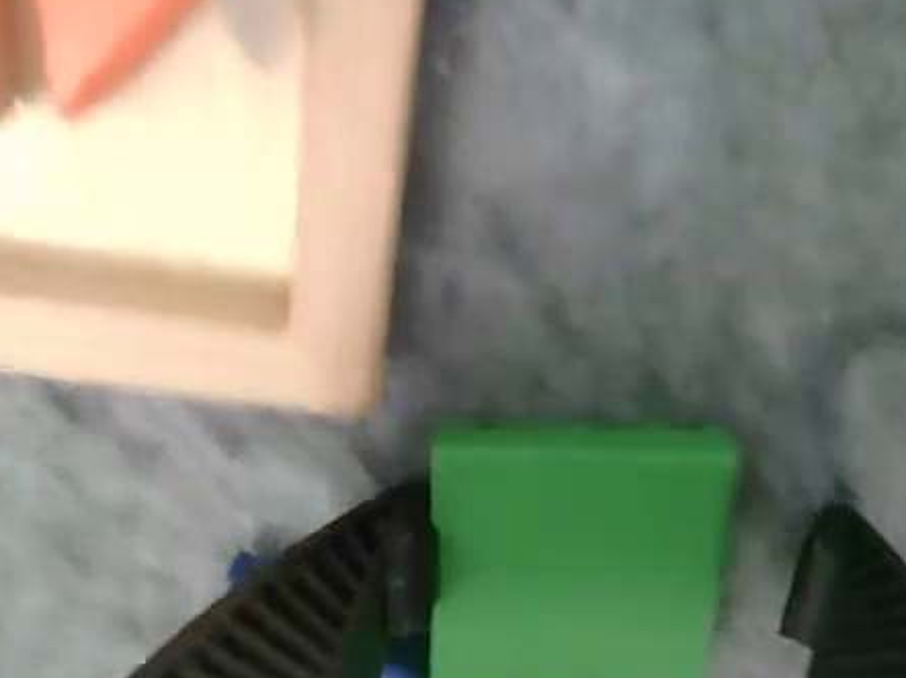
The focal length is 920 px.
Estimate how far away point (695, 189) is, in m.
0.099
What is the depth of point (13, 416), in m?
0.117
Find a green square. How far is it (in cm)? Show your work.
Position in the image: (581, 537)
Edges: (442, 562), (723, 565)
Size in pixels = √((723 − 442)² + (565 − 562)²) = 281 px
Physical size ≈ 3.5 cm
Distance from the camera = focal length × physical size / size in pixels = 920 × 3.5 / 281 = 11.5 cm
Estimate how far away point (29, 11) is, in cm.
9.1
